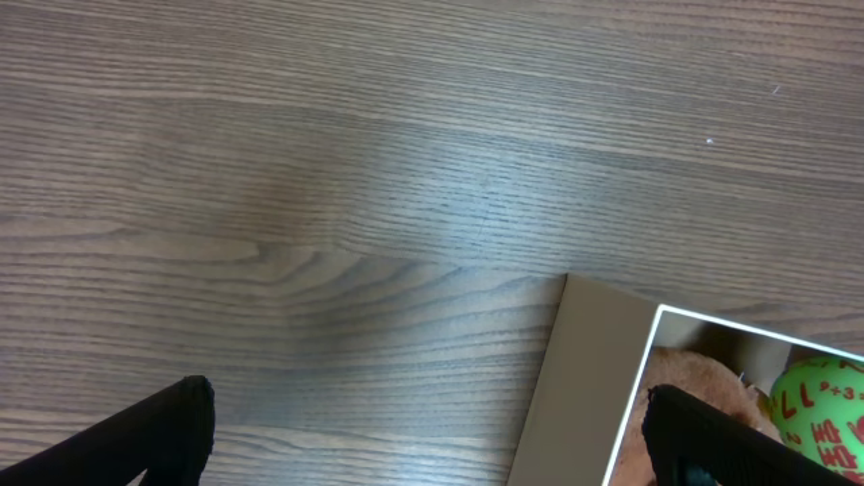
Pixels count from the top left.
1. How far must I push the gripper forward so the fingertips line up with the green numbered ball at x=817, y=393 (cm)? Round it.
Around 10 cm
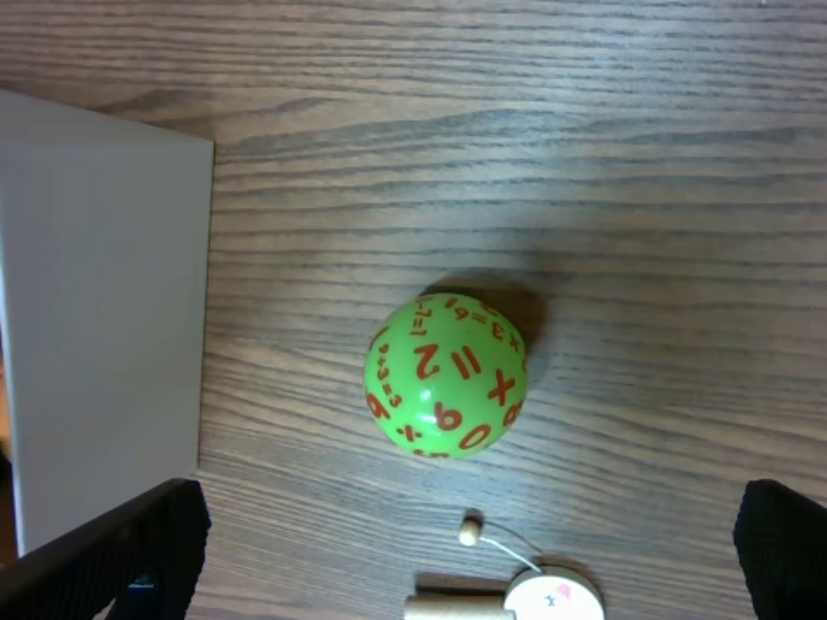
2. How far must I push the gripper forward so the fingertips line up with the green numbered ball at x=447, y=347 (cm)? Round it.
Around 10 cm
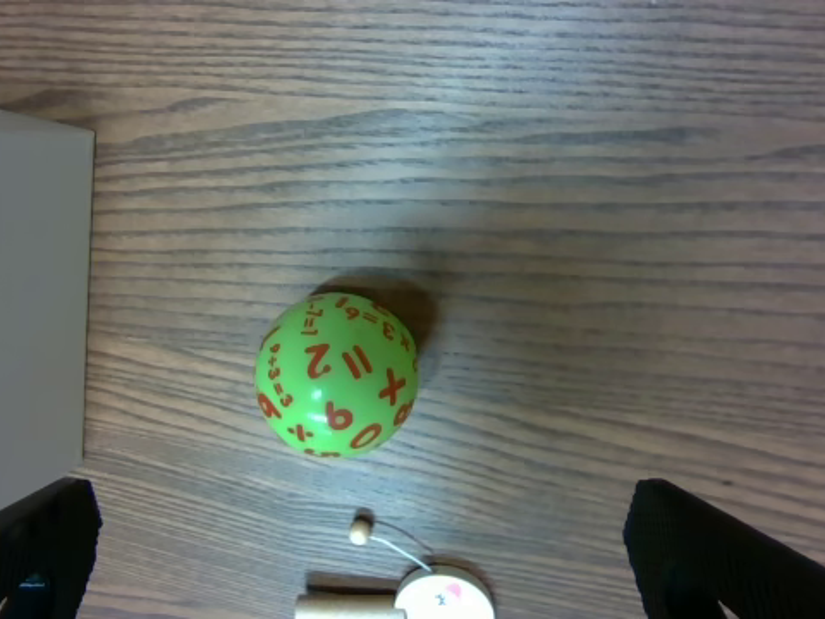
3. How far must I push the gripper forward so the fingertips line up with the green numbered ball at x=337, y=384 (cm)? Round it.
Around 9 cm
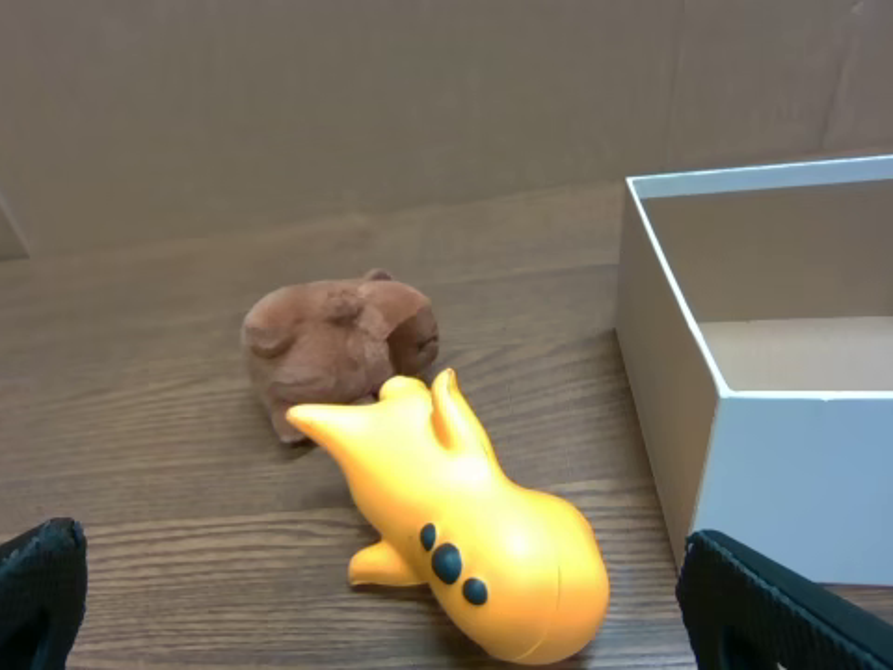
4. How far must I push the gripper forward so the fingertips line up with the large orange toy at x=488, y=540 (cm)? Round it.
Around 8 cm
